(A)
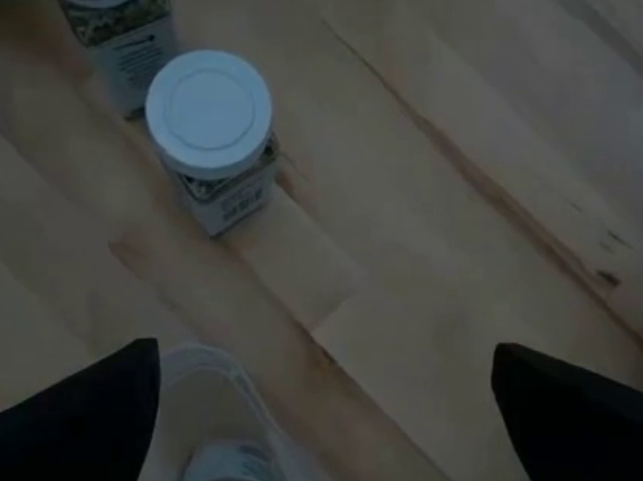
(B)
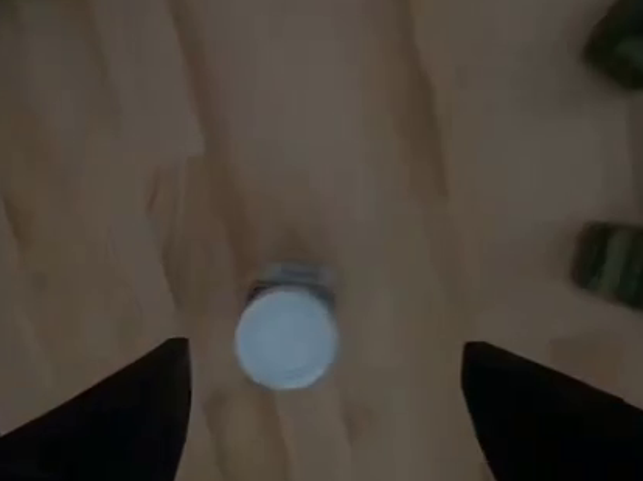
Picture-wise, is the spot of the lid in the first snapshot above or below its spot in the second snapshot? above
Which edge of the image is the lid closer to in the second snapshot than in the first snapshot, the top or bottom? bottom
